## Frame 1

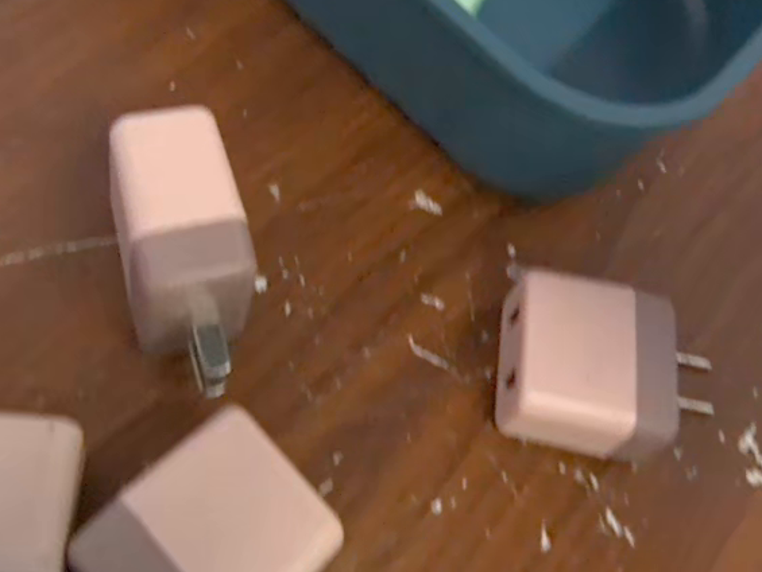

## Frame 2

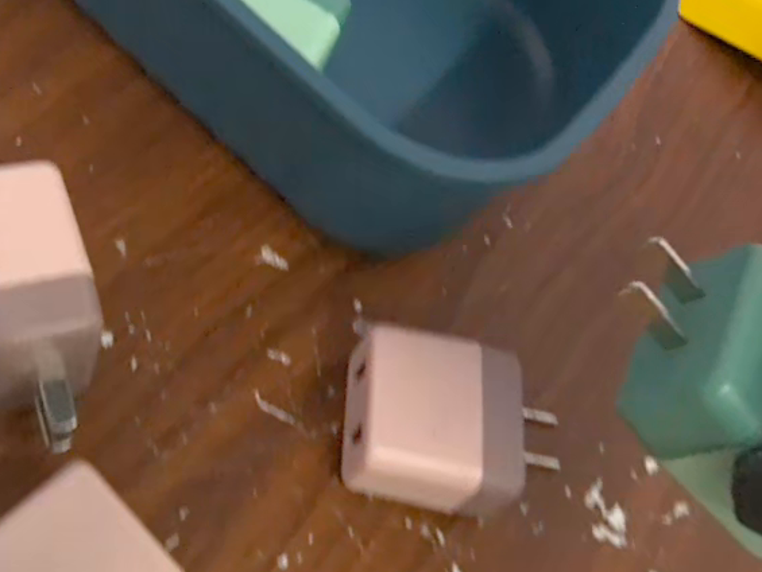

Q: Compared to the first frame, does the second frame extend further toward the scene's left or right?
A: right
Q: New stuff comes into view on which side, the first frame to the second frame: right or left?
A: right
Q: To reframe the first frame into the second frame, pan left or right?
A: right
